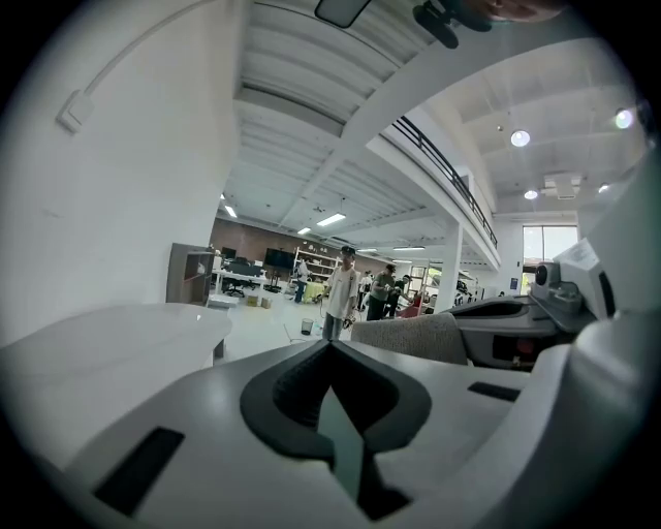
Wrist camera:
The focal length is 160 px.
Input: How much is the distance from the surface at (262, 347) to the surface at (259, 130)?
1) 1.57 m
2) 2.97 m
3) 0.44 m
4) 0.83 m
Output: 2
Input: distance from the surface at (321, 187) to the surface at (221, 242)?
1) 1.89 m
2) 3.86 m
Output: 2
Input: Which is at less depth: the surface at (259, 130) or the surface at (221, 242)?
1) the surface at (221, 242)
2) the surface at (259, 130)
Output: 2
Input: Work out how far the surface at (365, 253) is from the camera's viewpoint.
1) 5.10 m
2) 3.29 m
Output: 1
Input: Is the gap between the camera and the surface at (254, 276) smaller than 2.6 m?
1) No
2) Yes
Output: 1
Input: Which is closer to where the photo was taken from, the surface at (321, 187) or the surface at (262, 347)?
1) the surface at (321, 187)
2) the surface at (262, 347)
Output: 2
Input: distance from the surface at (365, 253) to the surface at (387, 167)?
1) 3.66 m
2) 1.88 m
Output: 1
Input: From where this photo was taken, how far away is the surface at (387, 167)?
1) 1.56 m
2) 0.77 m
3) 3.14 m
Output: 1
